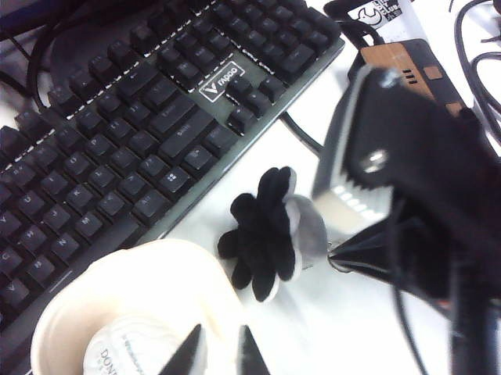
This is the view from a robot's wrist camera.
Q: Does pointing the jaws straight at the white ball require an upward or a downward shift in the gripper camera image?
A. down
B. up
A: A
Q: How far are the fingers' ends from the black keyboard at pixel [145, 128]?
A. 5.6 centimetres
B. 10.6 centimetres
C. 20.4 centimetres
D. 39.0 centimetres
A: C
Q: Along the line the hand is pointing, how far ahead of the fingertips does the white ball lie?
A. 9.7 centimetres
B. 6.8 centimetres
C. 4.8 centimetres
A: B
Q: Sideways distance, fingertips to the white ball?
A. left 6.0 centimetres
B. right 6.0 centimetres
A: A
